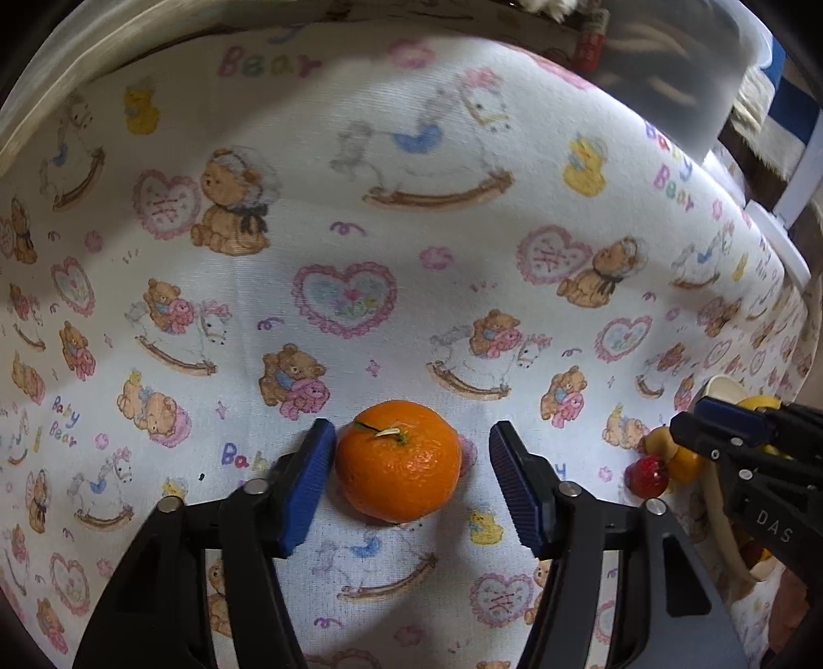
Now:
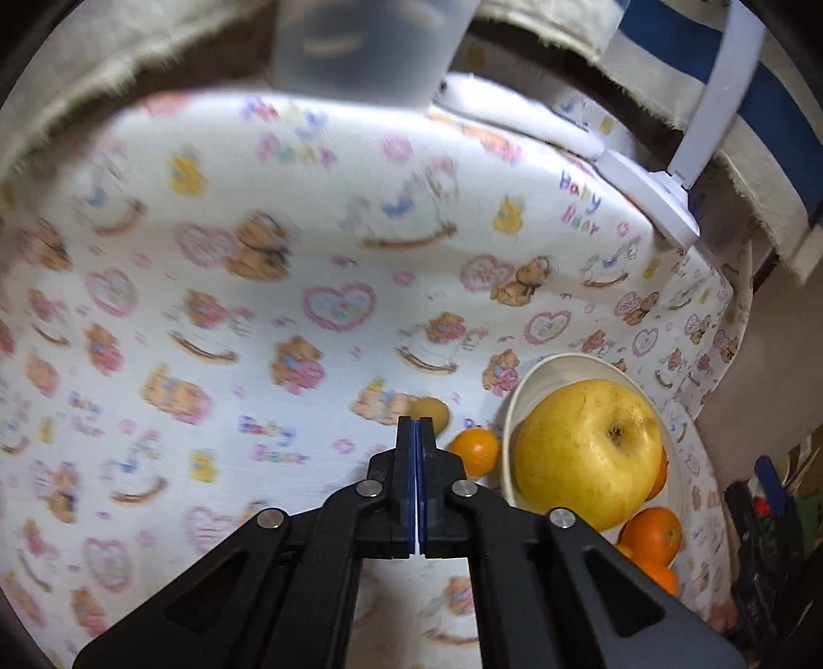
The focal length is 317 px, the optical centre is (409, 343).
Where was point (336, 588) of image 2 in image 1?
on the gripper
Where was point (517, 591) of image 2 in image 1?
on the gripper
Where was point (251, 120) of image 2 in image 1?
[654, 143]
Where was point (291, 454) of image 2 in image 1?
hidden
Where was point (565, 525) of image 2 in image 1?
on the gripper
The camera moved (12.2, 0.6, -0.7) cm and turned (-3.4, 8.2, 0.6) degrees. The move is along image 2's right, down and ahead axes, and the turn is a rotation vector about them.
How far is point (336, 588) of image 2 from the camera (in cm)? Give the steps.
Match in image 1: it moves with the camera, so can't triangulate
Depth by eye ≈ 4.2 cm
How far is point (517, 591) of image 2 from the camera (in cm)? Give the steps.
Match in image 1: it moves with the camera, so can't triangulate
Depth by eye ≈ 4.0 cm
